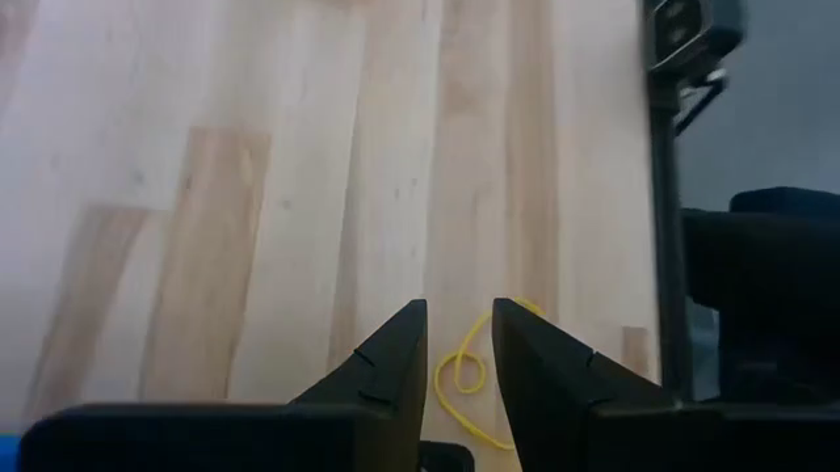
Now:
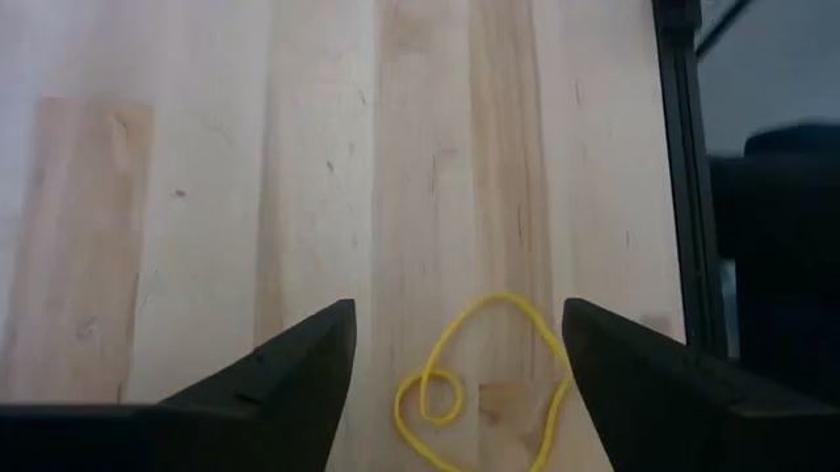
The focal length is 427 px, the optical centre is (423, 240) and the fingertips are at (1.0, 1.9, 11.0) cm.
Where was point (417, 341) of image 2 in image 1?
[454, 329]
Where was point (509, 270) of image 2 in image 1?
[526, 284]
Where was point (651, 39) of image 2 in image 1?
[641, 116]
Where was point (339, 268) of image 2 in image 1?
[400, 270]
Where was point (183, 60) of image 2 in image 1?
[295, 104]
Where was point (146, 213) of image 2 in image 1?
[260, 216]
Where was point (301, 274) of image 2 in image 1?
[371, 273]
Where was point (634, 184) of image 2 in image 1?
[624, 227]
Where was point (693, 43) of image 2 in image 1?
[673, 120]
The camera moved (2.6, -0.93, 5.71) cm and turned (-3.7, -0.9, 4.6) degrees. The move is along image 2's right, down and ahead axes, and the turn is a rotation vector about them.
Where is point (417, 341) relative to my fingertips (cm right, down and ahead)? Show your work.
In image 1: (454, 329)
Lens distortion: small
With the camera's turn undone = (454, 329) rotated by (3.7, 0.9, -4.6) degrees = (466, 298)
Parallax in x = 466 − 417 = 49 px
Pixels from centre = 466 − 423 = 43 px
Depth = (focal length × move right − pixels from centre × move ahead) ÷ parallax = (427 × 2.6 − 43 × 5.71) ÷ 49 = (1110.2 − 245.53) ÷ 49 = 864.67 ÷ 49 = 17.6 cm
Right of the camera = (x − centre x) × depth ÷ focal length = (417 − 423) × 17.6 ÷ 427 = -0.2 cm
Down from the camera = (y − centre y) × depth ÷ focal length = (341 − 240) × 17.6 ÷ 427 = 4.2 cm
From the fingertips = (right, down, depth) − fingertips = (-0.2, 4.2, 17.6) − (1.0, 1.9, 11.0) = (-1.2, 2.3, 6.6) cm
If I closed now, would that point be between the fingertips? no
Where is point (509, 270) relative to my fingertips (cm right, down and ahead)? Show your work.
In image 1: (526, 284)
Lens distortion: small
With the camera's turn undone = (526, 284) rotated by (3.7, 0.9, -4.6) degrees = (535, 248)
Parallax in x = 535 − 509 = 26 px
Pixels from centre = 535 − 423 = 112 px
Depth = (focal length × move right − pixels from centre × move ahead) ÷ parallax = (427 × 2.6 − 112 × 5.71) ÷ 26 = (1110.2 − 639.52) ÷ 26 = 470.68 ÷ 26 = 18.1 cm
Right of the camera = (x − centre x) × depth ÷ focal length = (509 − 423) × 18.1 ÷ 427 = 3.6 cm
Down from the camera = (y − centre y) × depth ÷ focal length = (270 − 240) × 18.1 ÷ 427 = 1.3 cm
From the fingertips = (right, down, depth) − fingertips = (3.6, 1.3, 18.1) − (1.0, 1.9, 11.0) = (2.6, -0.6, 7.1) cm
If I closed now, would that point be between the fingertips? no
